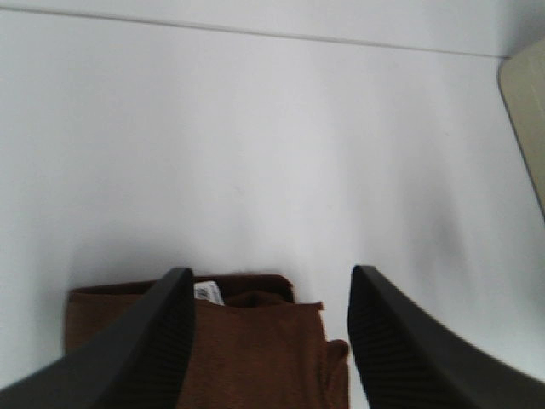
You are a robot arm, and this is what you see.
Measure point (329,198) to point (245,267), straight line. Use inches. 3.6 inches
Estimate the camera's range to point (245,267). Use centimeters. 30.7 centimeters
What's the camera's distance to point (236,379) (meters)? 0.248 meters
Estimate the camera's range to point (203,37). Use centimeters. 32.1 centimeters
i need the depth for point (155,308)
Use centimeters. 9.2 centimeters
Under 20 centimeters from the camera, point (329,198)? No
